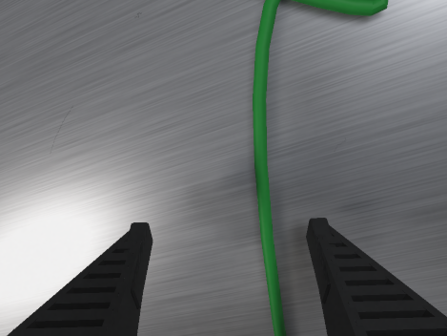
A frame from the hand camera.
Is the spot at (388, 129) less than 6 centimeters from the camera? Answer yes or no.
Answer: no
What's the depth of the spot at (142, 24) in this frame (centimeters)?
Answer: 12.3 centimeters
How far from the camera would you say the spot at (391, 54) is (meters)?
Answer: 0.106 meters
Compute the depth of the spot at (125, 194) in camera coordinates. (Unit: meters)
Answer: 0.141 meters
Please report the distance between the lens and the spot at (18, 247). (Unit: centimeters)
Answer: 16.1 centimeters
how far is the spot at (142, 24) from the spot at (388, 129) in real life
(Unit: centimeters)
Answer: 9.6 centimeters
